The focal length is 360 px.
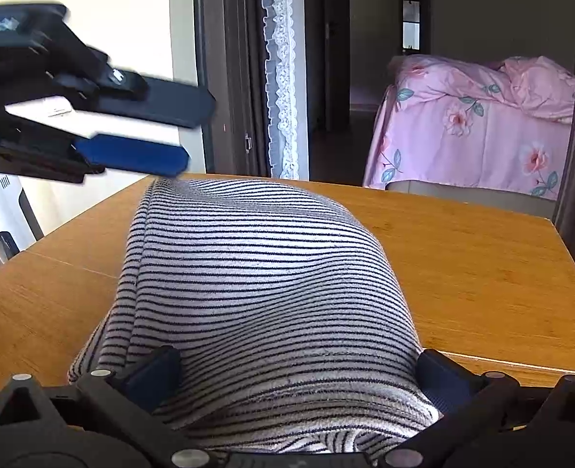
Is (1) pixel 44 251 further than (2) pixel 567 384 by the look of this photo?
Yes

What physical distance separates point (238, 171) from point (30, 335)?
591 mm

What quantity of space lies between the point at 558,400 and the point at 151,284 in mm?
156

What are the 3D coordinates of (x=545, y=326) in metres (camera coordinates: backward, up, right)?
(-0.224, -0.067, 0.201)

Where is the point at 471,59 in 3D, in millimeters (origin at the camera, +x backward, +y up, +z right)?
(-2594, 1549, 1564)

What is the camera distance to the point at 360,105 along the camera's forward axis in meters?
3.698

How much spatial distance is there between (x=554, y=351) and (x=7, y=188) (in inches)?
37.73

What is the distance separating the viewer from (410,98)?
108.8cm

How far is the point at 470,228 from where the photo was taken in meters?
0.367

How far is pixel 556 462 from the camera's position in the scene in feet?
0.140

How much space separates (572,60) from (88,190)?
3643 mm

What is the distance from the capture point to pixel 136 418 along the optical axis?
6.5 centimetres

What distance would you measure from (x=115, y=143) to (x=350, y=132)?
117.86 inches

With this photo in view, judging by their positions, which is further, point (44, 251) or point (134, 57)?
point (134, 57)

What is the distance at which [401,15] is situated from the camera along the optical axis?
3636 millimetres

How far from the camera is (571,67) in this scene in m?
2.247

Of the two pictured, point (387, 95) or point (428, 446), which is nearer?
point (428, 446)

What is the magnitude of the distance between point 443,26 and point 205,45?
2815 millimetres

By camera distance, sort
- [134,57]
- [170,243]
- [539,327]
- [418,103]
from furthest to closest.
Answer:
[418,103] > [134,57] > [539,327] > [170,243]

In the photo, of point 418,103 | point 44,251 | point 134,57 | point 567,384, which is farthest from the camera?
point 418,103

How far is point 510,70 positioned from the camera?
3.368 feet

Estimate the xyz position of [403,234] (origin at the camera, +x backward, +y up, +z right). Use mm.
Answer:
(-357, 1, 118)

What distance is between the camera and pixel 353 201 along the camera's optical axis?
428 mm
